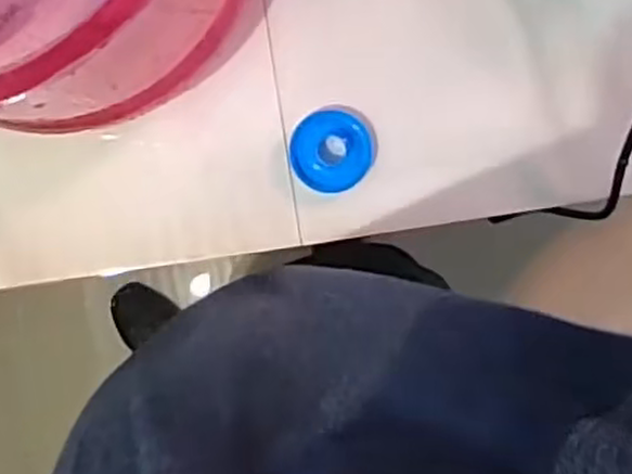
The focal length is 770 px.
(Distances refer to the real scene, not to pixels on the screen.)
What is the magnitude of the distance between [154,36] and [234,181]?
122 millimetres

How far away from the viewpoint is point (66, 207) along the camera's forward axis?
0.535m

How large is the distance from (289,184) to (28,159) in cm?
17.9

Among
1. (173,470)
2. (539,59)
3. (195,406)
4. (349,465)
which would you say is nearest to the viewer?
(349,465)

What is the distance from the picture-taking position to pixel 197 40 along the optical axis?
47.3 centimetres

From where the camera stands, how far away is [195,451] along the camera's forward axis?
379mm

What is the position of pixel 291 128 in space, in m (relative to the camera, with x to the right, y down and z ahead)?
(-0.017, -0.075, 0.530)

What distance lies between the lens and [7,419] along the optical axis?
152.7cm

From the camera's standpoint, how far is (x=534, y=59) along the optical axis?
0.520m

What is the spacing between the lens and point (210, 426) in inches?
15.51

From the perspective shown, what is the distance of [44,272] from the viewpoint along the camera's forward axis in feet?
1.787

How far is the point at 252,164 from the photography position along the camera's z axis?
1.761ft

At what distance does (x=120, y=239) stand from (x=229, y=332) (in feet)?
0.404

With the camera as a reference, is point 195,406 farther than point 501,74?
No

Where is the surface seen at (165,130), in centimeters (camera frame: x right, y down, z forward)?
(-10.5, -7.5, 53.5)

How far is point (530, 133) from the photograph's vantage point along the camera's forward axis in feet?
1.741

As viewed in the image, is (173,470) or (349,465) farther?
(173,470)

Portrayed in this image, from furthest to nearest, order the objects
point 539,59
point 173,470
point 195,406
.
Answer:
point 539,59 > point 195,406 > point 173,470

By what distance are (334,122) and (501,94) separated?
11.8cm

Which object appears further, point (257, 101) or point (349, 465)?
point (257, 101)

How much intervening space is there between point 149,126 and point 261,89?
0.269 feet

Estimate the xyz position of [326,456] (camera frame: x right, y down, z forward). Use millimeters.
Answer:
(5, 91, 337)

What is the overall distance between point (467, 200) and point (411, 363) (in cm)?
22.0
